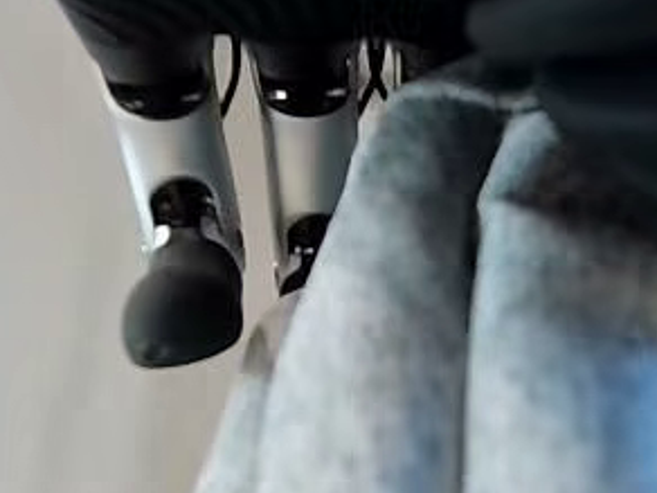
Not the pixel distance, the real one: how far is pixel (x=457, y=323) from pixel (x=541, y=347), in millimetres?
10
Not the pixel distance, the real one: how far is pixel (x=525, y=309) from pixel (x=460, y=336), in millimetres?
8
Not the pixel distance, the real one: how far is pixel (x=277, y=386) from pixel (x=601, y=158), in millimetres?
42
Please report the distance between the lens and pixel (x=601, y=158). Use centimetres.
7.4
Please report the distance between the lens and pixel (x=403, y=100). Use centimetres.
8.7
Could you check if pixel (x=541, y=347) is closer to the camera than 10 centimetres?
yes
